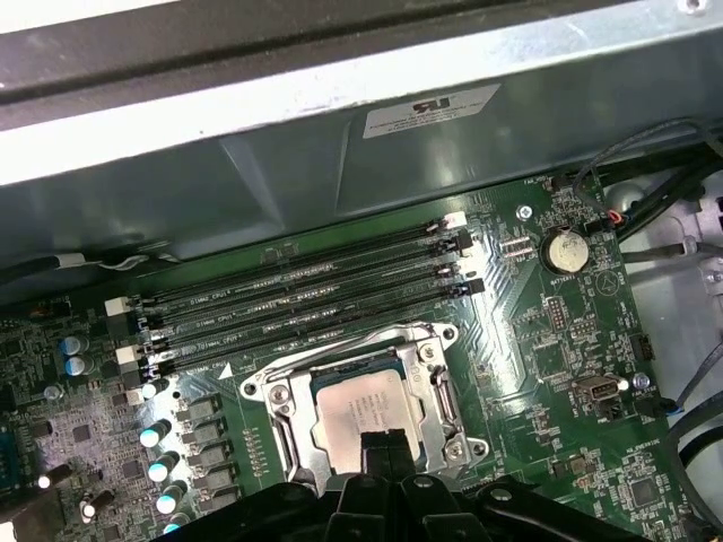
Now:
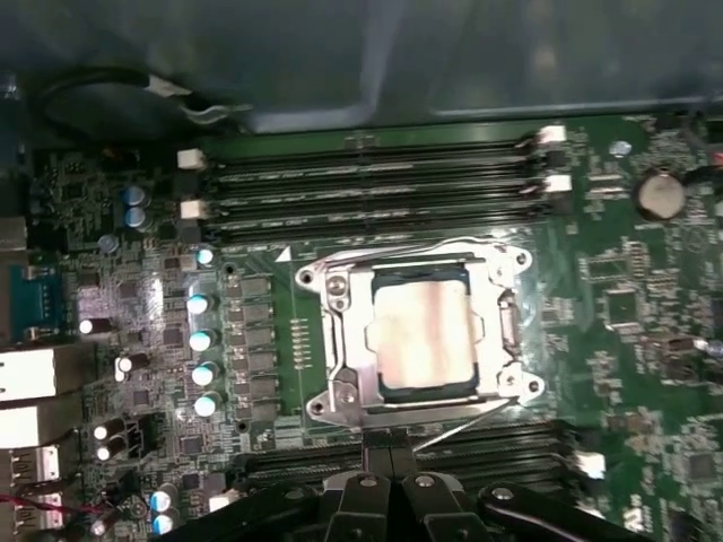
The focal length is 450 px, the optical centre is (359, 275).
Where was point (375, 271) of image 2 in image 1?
[313, 373]
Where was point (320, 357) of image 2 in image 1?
[275, 461]
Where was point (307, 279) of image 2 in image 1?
[251, 390]
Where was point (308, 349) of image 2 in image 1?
[264, 456]
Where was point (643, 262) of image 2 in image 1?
[562, 314]
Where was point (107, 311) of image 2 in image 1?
[65, 456]
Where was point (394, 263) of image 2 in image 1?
[330, 363]
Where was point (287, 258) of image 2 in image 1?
[229, 373]
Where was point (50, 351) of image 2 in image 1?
[9, 524]
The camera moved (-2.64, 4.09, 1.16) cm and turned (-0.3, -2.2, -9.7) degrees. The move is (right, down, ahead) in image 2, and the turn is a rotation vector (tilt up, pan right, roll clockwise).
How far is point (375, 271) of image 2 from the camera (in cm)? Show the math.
Same point in image 1: (313, 373)
Lens distortion: small
Corrected for the turn = (313, 373) rotated by (0.3, 2.2, 9.7) degrees = (315, 363)
Disparity in y = 363 − 271 = 92 px
Pixels from centre = 363 − 275 = 88 px
Depth = (focal length × move down − pixels from centre × move ahead) ÷ disparity = (450 × 4.09 − 88 × 1.16) ÷ 92 = (1840.5 − 102.08) ÷ 92 = 1738.42 ÷ 92 = 18.9 cm
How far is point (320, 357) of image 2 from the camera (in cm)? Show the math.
Same point in image 1: (275, 461)
Lens distortion: small
Corrected for the turn = (275, 461) rotated by (0.3, 2.2, 9.7) degrees = (263, 442)
Disparity in y = 442 − 357 = 85 px
Pixels from centre = 442 − 275 = 167 px
Depth = (focal length × move down − pixels from centre × move ahead) ÷ disparity = (450 × 4.09 − 167 × 1.16) ÷ 85 = (1840.5 − 193.72) ÷ 85 = 1646.78 ÷ 85 = 19.4 cm
